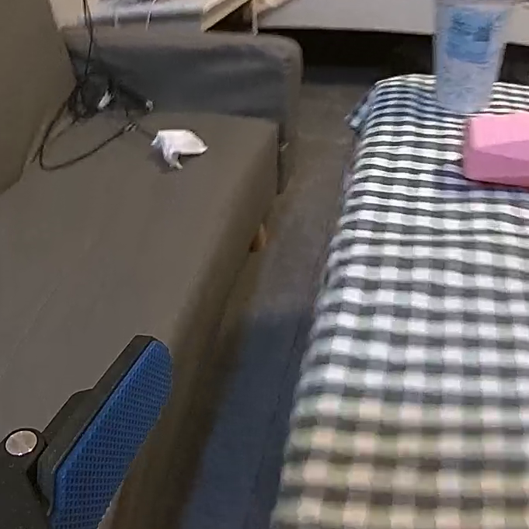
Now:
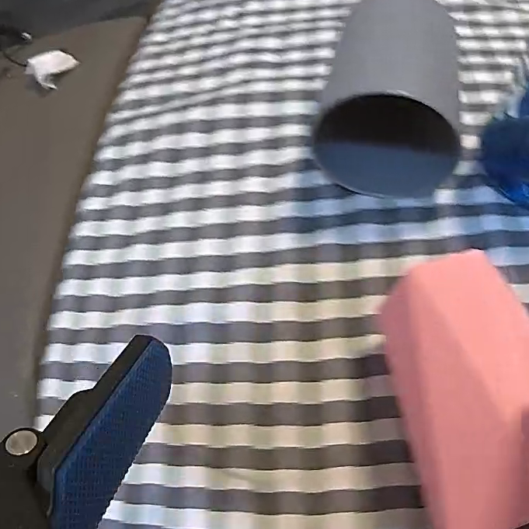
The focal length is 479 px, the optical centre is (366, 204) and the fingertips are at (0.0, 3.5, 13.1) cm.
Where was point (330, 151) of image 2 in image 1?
out of view
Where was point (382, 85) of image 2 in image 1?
out of view
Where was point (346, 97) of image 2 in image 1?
out of view
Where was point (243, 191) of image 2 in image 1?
[514, 338]
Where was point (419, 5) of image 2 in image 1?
out of view
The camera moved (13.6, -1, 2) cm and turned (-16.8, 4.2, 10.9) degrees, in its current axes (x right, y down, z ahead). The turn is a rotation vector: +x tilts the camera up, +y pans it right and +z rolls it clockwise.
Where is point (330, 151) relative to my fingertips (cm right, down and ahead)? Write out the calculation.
Same point in image 1: out of view, so can't triangulate
Estimated depth: about 23.9 cm
Right of the camera = (x - centre x) * depth / focal length = (330 - 366) * 23.9 / 479 = -1.8 cm
Down from the camera = (y - centre y) * depth / focal length = (151 - 204) * 23.9 / 479 = -2.6 cm
From the fingertips = (right, down, depth) - fingertips = (-1.8, -2.6, 23.9) - (0.0, 3.5, 13.1) = (-1.8, -6.1, 10.8) cm
If I closed now, would that point be between the fingertips? no
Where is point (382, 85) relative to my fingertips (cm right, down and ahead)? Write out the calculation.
Same point in image 1: out of view, so can't triangulate
Estimated depth: about 19.3 cm
Right of the camera = (x - centre x) * depth / focal length = (382 - 366) * 19.3 / 479 = 0.6 cm
Down from the camera = (y - centre y) * depth / focal length = (85 - 204) * 19.3 / 479 = -4.8 cm
From the fingertips = (right, down, depth) - fingertips = (0.6, -4.8, 19.3) - (0.0, 3.5, 13.1) = (0.6, -8.3, 6.2) cm
If I closed now, would that point be between the fingertips? no
